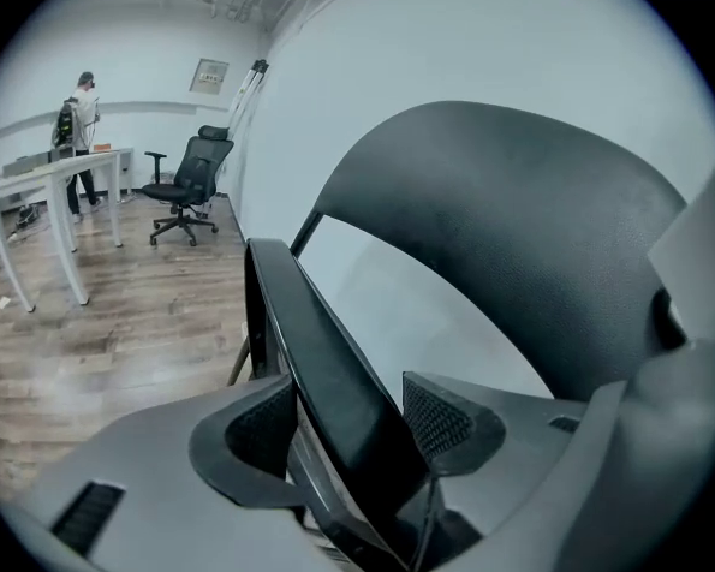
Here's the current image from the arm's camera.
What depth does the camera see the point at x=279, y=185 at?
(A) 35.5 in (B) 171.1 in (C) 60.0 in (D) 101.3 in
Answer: A
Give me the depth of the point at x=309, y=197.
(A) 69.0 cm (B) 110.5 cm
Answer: A
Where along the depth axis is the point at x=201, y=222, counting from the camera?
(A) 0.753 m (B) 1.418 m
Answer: B
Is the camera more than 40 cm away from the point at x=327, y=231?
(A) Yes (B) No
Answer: A
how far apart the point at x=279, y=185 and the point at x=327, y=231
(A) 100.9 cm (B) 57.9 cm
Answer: B
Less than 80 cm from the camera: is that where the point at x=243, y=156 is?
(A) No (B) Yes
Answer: A
